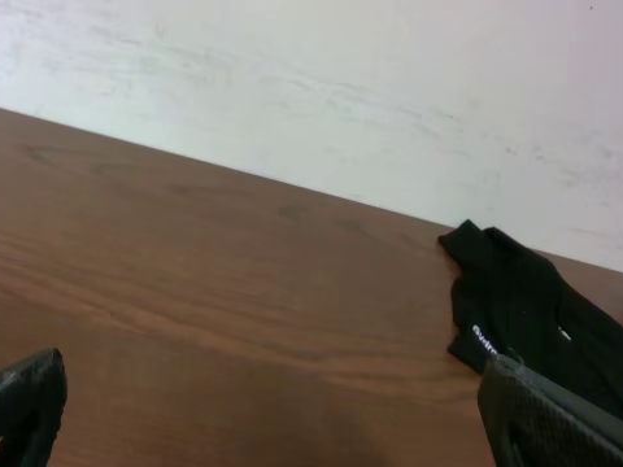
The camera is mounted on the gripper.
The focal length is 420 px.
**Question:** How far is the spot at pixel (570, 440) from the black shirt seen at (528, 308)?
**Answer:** 45.8 centimeters

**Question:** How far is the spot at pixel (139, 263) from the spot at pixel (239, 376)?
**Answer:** 14.9 centimeters

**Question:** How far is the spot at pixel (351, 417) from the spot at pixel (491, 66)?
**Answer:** 45.4 centimeters

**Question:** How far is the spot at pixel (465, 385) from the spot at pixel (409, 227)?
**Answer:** 27.9 centimeters

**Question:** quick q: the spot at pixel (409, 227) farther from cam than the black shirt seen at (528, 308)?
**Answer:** Yes

